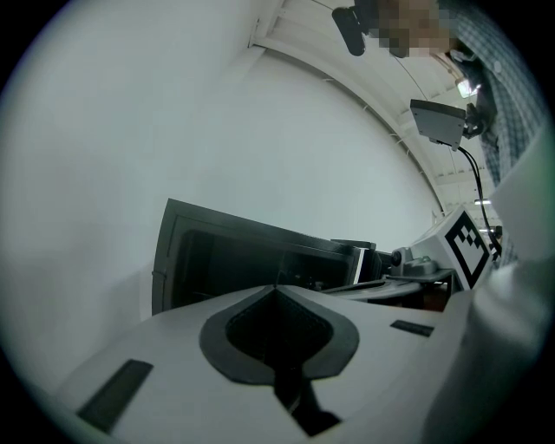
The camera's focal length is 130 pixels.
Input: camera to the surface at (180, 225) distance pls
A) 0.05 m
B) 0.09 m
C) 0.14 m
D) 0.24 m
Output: C
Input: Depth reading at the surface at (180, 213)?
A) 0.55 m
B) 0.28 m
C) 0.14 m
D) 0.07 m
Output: C
